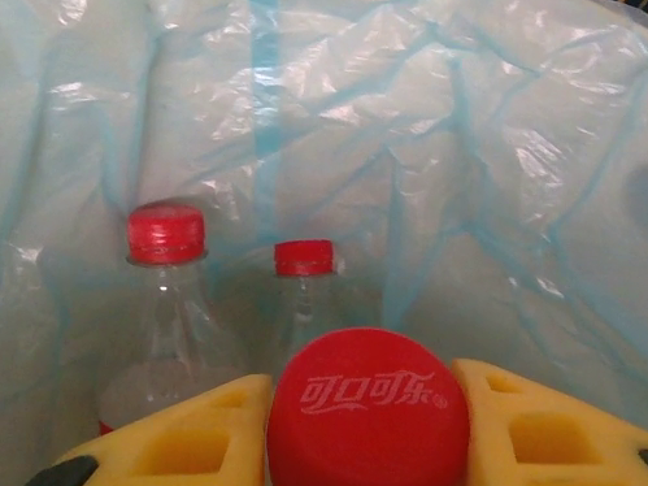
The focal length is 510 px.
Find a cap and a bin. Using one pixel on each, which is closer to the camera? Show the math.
Cap: at (369, 415), depth ≈ 7.3 cm
Bin: at (531, 172), depth ≈ 16.6 cm
Compare the depths: 7.3 < 16.6
Closer: cap
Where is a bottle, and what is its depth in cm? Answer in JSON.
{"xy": [173, 354], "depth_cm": 19.5}
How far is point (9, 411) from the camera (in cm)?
18.4
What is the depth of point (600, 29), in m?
0.142
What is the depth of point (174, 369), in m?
0.196
